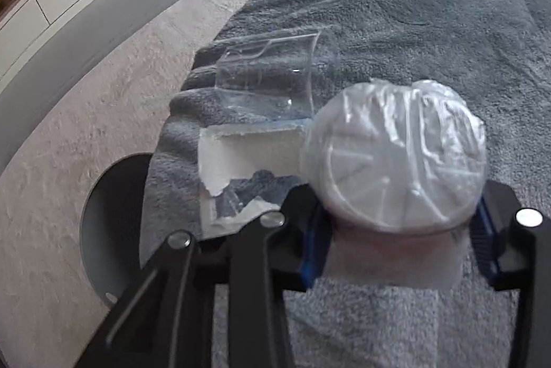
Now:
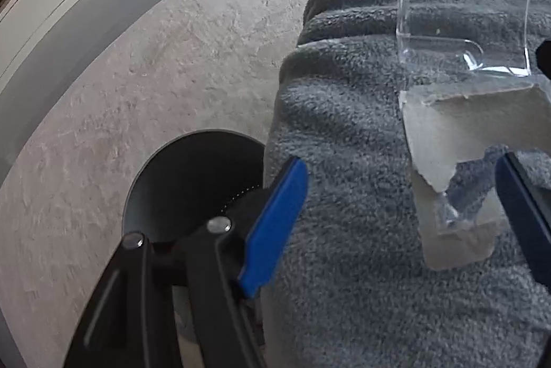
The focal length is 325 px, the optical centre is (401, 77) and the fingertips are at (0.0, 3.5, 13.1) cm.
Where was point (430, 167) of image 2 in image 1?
[210, 179]
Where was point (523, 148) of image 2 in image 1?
[283, 173]
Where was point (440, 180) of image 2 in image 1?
[216, 188]
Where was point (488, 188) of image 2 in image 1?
[251, 199]
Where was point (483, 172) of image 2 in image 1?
[250, 187]
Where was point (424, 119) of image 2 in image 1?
[212, 148]
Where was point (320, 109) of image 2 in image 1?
[177, 139]
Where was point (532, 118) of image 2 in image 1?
[292, 151]
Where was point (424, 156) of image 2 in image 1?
[208, 172]
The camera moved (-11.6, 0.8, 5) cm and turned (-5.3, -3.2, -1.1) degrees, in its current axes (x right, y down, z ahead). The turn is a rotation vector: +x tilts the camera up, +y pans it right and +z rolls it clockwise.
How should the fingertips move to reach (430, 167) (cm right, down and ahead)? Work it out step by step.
Match in image 1: (210, 179)
Lens distortion: too large to triangulate
Depth by eye: about 12.3 cm
Right of the camera = (x - centre x) * depth / focal length = (430 - 401) * 12.3 / 325 = 1.1 cm
Down from the camera = (y - centre y) * depth / focal length = (167 - 77) * 12.3 / 325 = 3.4 cm
Offset = (right, down, depth) - fingertips = (1.1, 3.4, 12.3) - (0.0, 3.5, 13.1) = (1.1, -0.1, -0.8) cm
Between the fingers? yes
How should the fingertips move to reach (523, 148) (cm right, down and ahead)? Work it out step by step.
Match in image 1: (283, 173)
Lens distortion: too large to triangulate
Depth by eye: about 13.6 cm
Right of the camera: about 5.5 cm
Down from the camera: about 3.2 cm
Offset = (right, down, depth) - fingertips = (5.5, 3.2, 13.6) - (0.0, 3.5, 13.1) = (5.5, -0.3, 0.5) cm
Between the fingers? no
